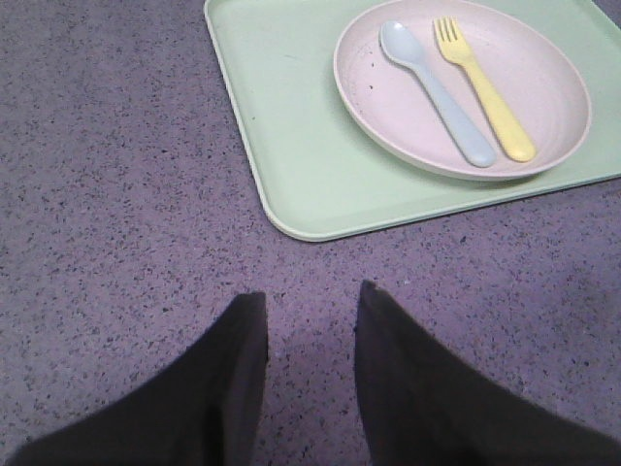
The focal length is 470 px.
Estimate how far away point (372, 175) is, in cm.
33.8
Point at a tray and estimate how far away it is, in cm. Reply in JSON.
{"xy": [328, 184], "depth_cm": 33.0}
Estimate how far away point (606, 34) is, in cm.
46.1
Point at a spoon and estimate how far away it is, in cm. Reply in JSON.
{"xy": [402, 48], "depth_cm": 40.2}
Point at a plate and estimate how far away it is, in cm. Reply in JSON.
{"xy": [531, 73], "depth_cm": 40.3}
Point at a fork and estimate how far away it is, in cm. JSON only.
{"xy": [516, 143], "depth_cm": 35.2}
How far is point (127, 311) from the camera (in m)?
0.269
